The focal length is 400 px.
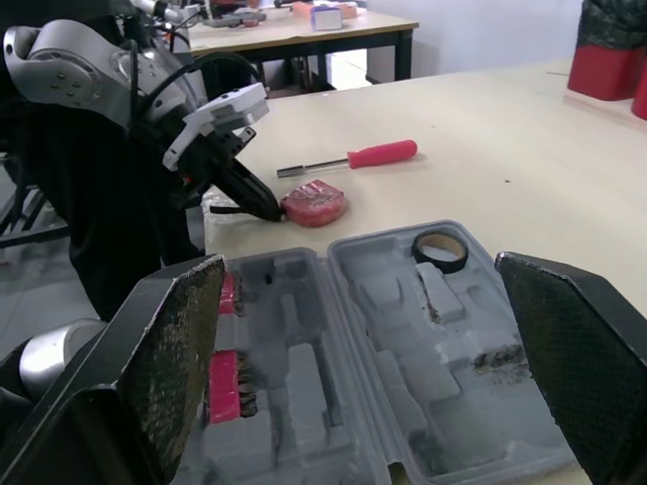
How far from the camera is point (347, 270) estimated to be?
0.32 metres

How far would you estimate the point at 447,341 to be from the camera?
9.83 inches

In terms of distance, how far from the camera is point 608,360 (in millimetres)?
62

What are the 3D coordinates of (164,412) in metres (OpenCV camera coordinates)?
(-0.027, 0.028, 0.065)

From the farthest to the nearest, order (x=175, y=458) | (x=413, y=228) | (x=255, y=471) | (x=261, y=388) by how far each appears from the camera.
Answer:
(x=413, y=228)
(x=261, y=388)
(x=255, y=471)
(x=175, y=458)

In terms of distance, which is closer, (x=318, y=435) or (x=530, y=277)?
(x=530, y=277)

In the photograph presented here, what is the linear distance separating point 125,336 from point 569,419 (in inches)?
3.14

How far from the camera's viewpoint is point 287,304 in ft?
0.97

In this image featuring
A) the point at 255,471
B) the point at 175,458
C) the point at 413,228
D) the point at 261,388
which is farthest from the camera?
the point at 413,228

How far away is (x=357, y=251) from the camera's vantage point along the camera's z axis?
0.33m

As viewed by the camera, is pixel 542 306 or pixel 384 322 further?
pixel 384 322

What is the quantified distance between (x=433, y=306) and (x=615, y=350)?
0.700ft

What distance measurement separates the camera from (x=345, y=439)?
20.5 cm

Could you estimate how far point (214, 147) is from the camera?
1.097ft

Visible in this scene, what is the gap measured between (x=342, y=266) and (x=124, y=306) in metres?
0.26

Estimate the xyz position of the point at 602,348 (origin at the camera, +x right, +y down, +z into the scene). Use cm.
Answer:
(4.5, 1.7, 6.4)

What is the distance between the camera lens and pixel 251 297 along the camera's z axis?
0.30m

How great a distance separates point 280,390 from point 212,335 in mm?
161

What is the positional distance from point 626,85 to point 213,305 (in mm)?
752

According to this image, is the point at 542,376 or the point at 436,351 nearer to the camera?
the point at 542,376

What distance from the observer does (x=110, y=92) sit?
0.33 metres

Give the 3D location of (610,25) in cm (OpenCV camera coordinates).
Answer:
(42.1, -32.2, 57.6)

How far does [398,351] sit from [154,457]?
0.676 ft
